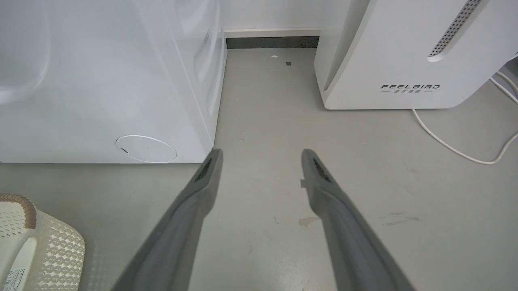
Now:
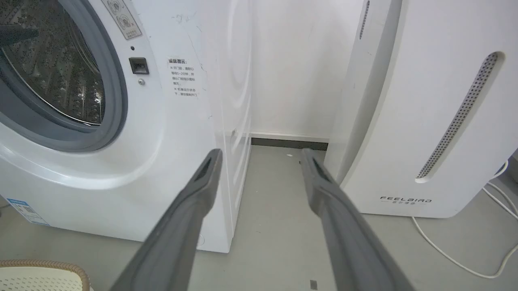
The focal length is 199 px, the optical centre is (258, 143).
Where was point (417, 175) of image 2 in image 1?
[430, 53]
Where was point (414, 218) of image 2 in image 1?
[415, 110]
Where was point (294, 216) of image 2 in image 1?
[282, 121]
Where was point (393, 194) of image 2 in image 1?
[397, 82]
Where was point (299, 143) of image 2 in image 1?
[285, 39]
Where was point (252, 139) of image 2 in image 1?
[227, 40]
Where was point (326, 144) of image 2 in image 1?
[317, 37]
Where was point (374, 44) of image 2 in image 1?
out of view
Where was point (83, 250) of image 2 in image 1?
[47, 181]
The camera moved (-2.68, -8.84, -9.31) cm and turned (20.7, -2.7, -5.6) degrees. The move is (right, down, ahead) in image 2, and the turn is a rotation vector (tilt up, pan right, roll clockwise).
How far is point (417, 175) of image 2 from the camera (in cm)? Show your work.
Same point in image 1: (430, 53)
Lens distortion: too large to triangulate
Estimated depth ~ 50.3 cm
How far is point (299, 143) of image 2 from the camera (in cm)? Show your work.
Same point in image 1: (285, 39)
Lens distortion: small
Without the rotation = (285, 39) rotated by (-20.7, 2.7, 5.6) degrees = (297, 122)
Shift in y = 122 - 143 = -21 px
Pixels from centre = 122 - 143 = -21 px
Depth = (focal length * move down - pixels from centre * move ahead) / shift = (199 * (-8.84) - (-21) * (-9.31)) / (-21) = (-1759.16 - 195.51) / (-21) = -1954.67 / (-21) = 93.1 cm
